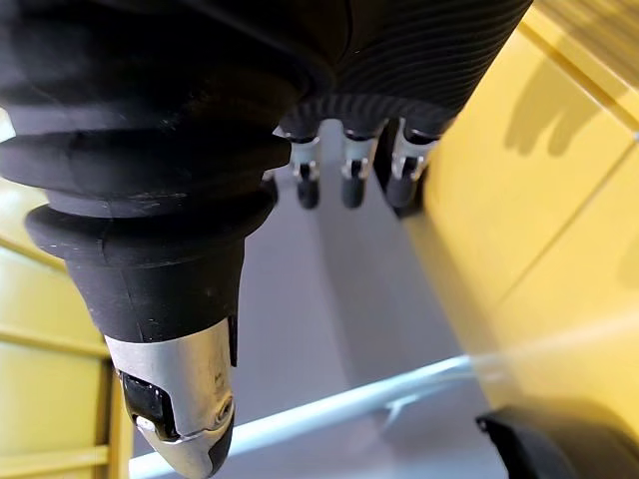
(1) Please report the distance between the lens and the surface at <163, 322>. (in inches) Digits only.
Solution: 2.7
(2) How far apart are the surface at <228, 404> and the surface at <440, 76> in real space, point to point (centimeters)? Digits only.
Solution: 11.8
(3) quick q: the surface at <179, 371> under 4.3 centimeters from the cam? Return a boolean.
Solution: false
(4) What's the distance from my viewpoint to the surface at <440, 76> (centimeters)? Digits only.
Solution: 9.3
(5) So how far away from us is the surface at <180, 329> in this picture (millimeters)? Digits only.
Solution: 70
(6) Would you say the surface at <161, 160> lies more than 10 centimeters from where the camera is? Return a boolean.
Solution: false
